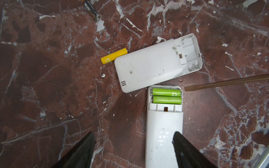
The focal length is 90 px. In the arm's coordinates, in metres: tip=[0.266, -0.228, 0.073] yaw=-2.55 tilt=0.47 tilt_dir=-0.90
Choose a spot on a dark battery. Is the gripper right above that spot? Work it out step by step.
Dark battery: pixel (92, 10)
Going straight down, the gripper lands at: (134, 116)
Error right in the image ≈ -0.064 m
Error up in the image ≈ 0.157 m
Image right, in the arm's axes = (cos(yaw), sin(yaw)) = (cos(-2.55), sin(-2.55)) = (-0.830, -0.558)
Image up, in the arm's axes = (-sin(yaw), cos(yaw)) = (0.558, -0.830)
Move = error right * image right + error up * image up = -0.064 * (-0.830, -0.558) + 0.157 * (0.558, -0.830) = (0.141, -0.095) m
Goal = tip + move = (0.266, -0.228) + (0.141, -0.095) = (0.407, -0.323) m
Distance to move = sqrt(0.141^2 + (-0.095)^2) = 0.170 m
Lined up (within 0.02 m)? 0.170 >= 0.02, so no
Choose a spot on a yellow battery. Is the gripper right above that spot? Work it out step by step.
Yellow battery: pixel (114, 56)
Going straight down, the gripper lands at: (134, 116)
Error right in the image ≈ -0.031 m
Error up in the image ≈ 0.092 m
Image right, in the arm's axes = (cos(yaw), sin(yaw)) = (cos(-2.55), sin(-2.55)) = (-0.830, -0.558)
Image up, in the arm's axes = (-sin(yaw), cos(yaw)) = (0.558, -0.830)
Move = error right * image right + error up * image up = -0.031 * (-0.830, -0.558) + 0.092 * (0.558, -0.830) = (0.077, -0.059) m
Goal = tip + move = (0.266, -0.228) + (0.077, -0.059) = (0.343, -0.287) m
Distance to move = sqrt(0.077^2 + (-0.059)^2) = 0.097 m
Lined up (within 0.02 m)? 0.097 >= 0.02, so no
